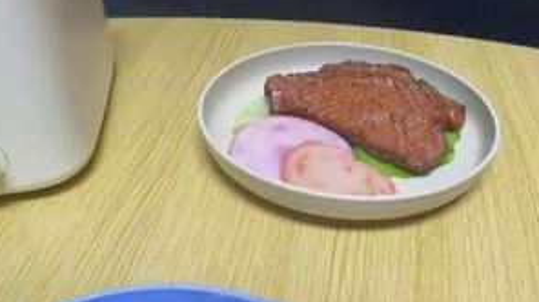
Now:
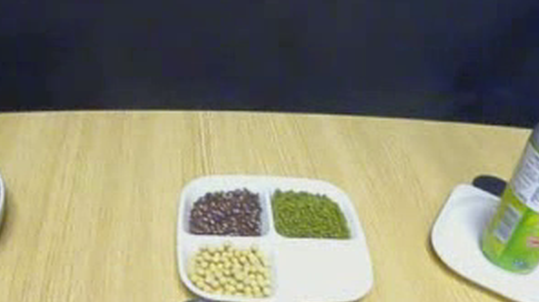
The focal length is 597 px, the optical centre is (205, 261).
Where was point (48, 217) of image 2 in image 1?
[525, 145]
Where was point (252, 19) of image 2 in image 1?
out of view
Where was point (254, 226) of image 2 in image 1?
out of view
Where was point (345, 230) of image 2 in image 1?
out of view
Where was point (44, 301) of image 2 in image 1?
out of view
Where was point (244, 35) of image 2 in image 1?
out of view
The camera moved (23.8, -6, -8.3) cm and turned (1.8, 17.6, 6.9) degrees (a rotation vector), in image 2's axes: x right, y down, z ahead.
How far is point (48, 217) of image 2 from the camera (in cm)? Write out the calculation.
Same point in image 1: (525, 145)
Lens distortion: too large to triangulate
Depth ≈ 52.5 cm
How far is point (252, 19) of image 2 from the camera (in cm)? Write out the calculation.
Same point in image 1: out of view, so can't triangulate
Depth ≈ 67.1 cm
